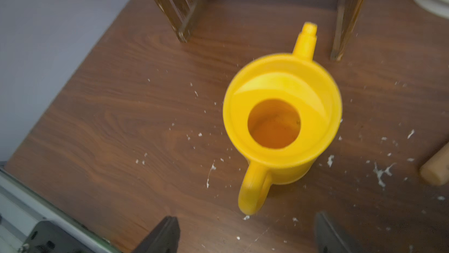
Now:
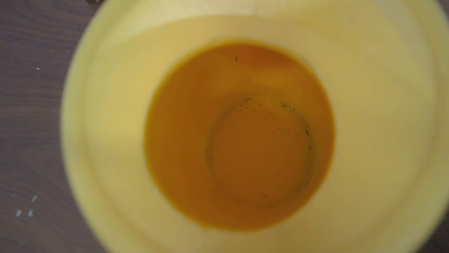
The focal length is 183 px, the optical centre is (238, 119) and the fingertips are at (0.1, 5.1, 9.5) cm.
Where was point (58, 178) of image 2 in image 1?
[159, 145]
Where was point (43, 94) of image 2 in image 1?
[151, 95]
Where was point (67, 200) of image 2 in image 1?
[164, 158]
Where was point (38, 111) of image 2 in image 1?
[148, 105]
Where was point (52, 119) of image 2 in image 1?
[156, 111]
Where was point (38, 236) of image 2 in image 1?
[147, 175]
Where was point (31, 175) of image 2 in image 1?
[144, 142]
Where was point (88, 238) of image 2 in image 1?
[175, 180]
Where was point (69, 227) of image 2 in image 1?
[165, 173]
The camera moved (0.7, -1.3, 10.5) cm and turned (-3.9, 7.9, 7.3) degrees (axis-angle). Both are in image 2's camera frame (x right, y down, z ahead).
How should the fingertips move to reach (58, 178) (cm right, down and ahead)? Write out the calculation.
In image 1: (159, 145)
Lens distortion: small
Without the rotation = (159, 145) rotated by (3.9, -7.9, -7.3) degrees = (132, 146)
Parallax in x = 132 − 58 = 74 px
Pixels from centre = 132 − 238 = -106 px
Depth = (focal length × move right − pixels from centre × move ahead) / parallax = (183 × 0.7 − (-106) × 10.5) / 74 = (128.1 − (-1113)) / 74 = 1241.1 / 74 = 16.8 cm
Right of the camera ≈ -16.7 cm
Down from the camera ≈ 5.0 cm
Offset = (right, down, depth) − fingertips = (-16.7, 5.0, 16.8) − (0.1, 5.1, 9.5) = (-16.8, -0.1, 7.3) cm
Between the fingers? no
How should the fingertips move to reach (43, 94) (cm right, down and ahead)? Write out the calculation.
In image 1: (151, 95)
Lens distortion: small
Without the rotation = (151, 95) rotated by (3.9, -7.9, -7.3) degrees = (113, 94)
Parallax in x = 113 − 43 = 70 px
Pixels from centre = 113 − 238 = -125 px
Depth = (focal length × move right − pixels from centre × move ahead) / parallax = (183 × 0.7 − (-125) × 10.5) / 70 = (128.1 − (-1312.5)) / 70 = 1440.6 / 70 = 20.6 cm
Right of the camera ≈ -22.2 cm
Down from the camera ≈ -2.7 cm
Offset = (right, down, depth) − fingertips = (-22.2, -2.7, 20.6) − (0.1, 5.1, 9.5) = (-22.3, -7.8, 11.1) cm
Between the fingers? no
